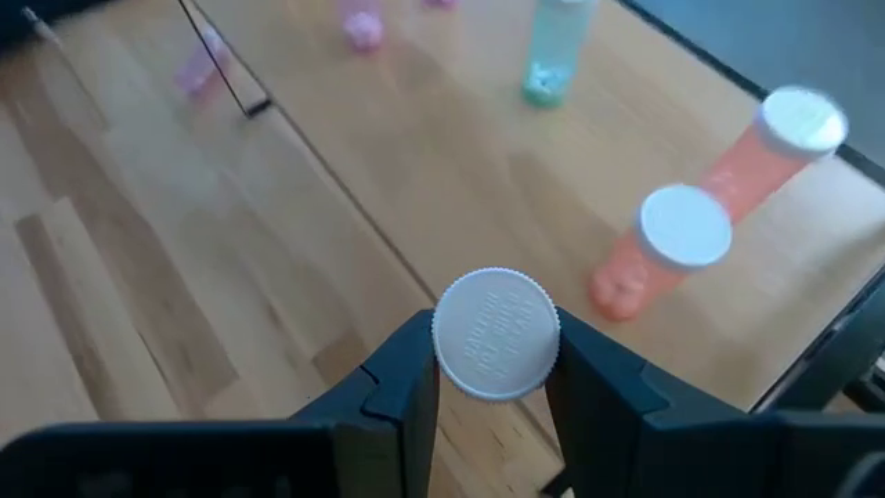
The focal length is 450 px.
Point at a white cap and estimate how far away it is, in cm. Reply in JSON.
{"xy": [495, 320], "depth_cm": 8.7}
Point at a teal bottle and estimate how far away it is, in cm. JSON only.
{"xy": [560, 25], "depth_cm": 18.6}
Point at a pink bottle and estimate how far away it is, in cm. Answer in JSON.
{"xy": [678, 241], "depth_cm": 12.7}
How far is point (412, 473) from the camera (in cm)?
6.8
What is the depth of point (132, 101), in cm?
42.3
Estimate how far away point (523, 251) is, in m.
0.194
